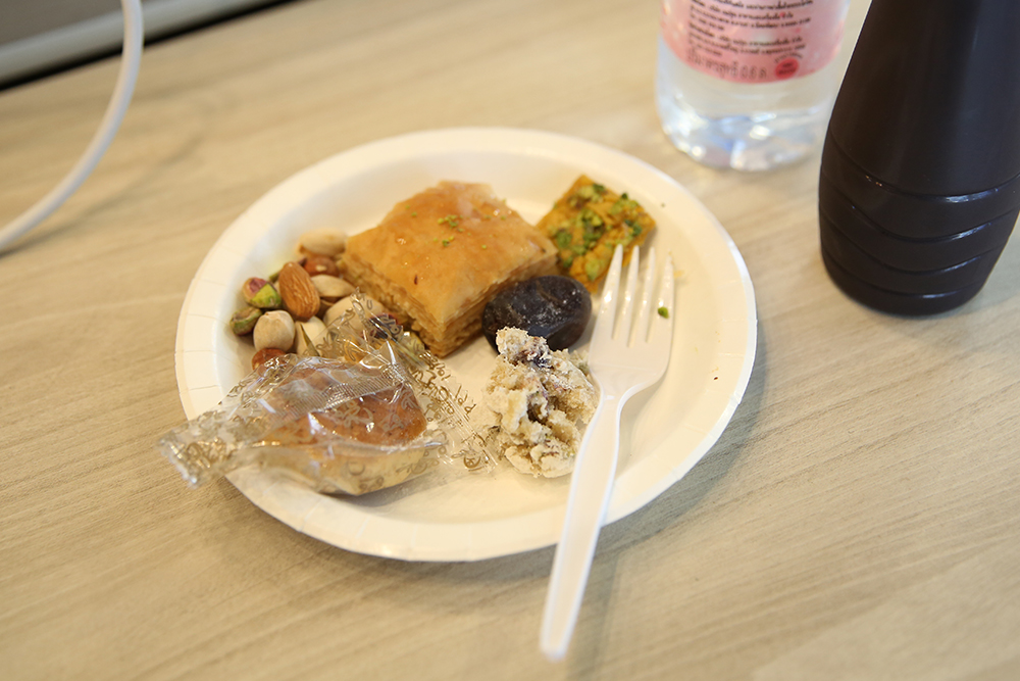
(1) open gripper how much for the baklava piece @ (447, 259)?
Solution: The baklava piece @ (447, 259): about 0.053 metres.
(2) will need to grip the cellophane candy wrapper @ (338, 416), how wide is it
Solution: About 0.057 metres.
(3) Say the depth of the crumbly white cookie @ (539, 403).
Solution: Around 0.275 metres.
